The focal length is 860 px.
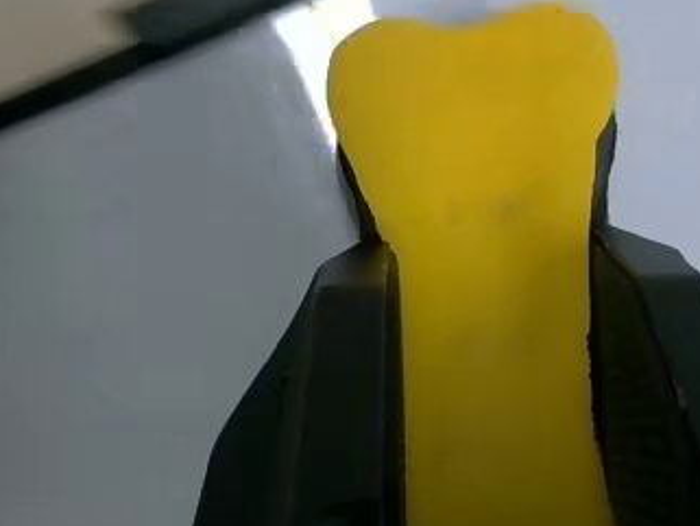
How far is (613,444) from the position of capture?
8.4 cm

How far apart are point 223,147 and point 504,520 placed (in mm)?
58

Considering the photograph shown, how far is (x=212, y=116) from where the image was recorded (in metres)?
0.114

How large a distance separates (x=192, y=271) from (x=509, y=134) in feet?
0.146

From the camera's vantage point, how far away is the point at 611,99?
9.8cm

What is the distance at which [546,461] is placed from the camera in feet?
0.299

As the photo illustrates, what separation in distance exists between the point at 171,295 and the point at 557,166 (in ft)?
0.168

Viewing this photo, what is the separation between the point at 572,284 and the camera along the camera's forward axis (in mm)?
92

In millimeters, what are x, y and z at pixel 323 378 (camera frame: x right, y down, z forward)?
(-2, 9, 72)

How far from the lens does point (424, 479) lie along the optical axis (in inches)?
3.64

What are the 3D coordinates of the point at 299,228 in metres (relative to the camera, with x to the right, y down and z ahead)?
(-0.006, -0.005, 0.114)

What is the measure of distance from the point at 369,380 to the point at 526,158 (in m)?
0.037

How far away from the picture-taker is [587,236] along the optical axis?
93 millimetres

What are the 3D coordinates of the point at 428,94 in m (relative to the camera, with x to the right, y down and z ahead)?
(0.009, -0.019, 0.097)

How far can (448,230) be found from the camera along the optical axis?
0.308 ft

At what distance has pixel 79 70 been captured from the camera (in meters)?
0.116

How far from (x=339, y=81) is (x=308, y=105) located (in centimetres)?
1.7

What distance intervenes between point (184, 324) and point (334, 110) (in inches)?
1.34
